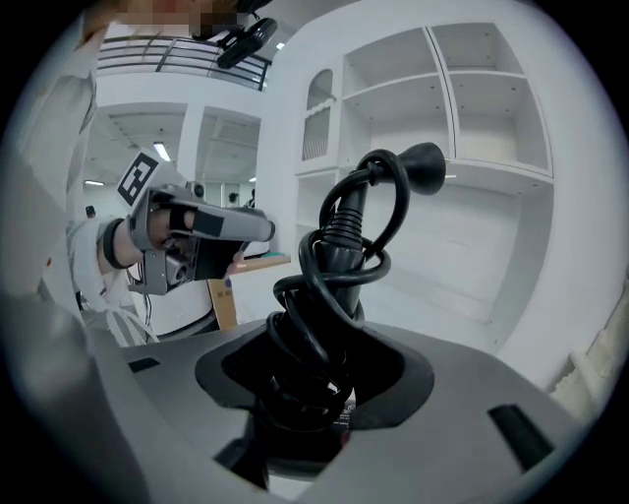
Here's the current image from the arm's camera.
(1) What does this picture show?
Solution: A wide fisheye view shows a black object with a cable wound around it in front of the camera, while a person at the left holds a gray device with a black-and-white marker near empty white shelves.
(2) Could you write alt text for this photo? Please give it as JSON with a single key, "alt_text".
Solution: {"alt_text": "Fisheye view of a black device wrapped in a coiled black cable, with a person holding a gray gripper and empty white shelves behind."}
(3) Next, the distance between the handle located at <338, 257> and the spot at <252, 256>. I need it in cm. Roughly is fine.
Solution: 131
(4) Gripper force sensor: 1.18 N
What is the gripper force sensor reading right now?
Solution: The gripper force sensor reads 1.18 N.
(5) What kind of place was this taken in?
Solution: A bright indoor room with white walls
